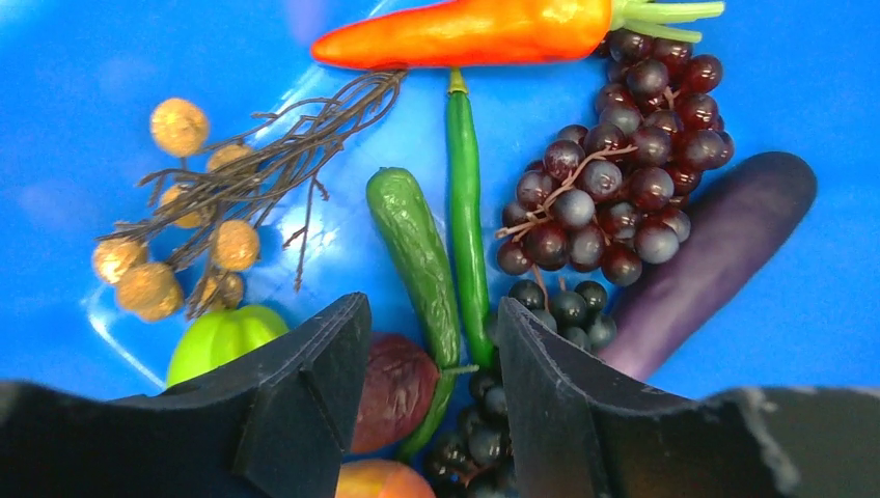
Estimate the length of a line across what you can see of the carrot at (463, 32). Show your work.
Physical size ≈ 16.6 cm
Endpoints: (320, 38), (662, 25)
Apparent size = √((662 - 320)² + (38 - 25)²) = 342 px
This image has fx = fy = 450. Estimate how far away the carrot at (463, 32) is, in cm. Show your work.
Depth = focal length × physical size / apparent size = 450 × 16.6 / 342 = 21.8 cm
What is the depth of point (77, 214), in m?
0.171
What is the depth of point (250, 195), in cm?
21.3
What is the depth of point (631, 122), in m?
0.227
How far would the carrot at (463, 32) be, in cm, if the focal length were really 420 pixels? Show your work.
Depth = focal length × physical size / apparent size = 420 × 16.6 / 342 = 20.4 cm
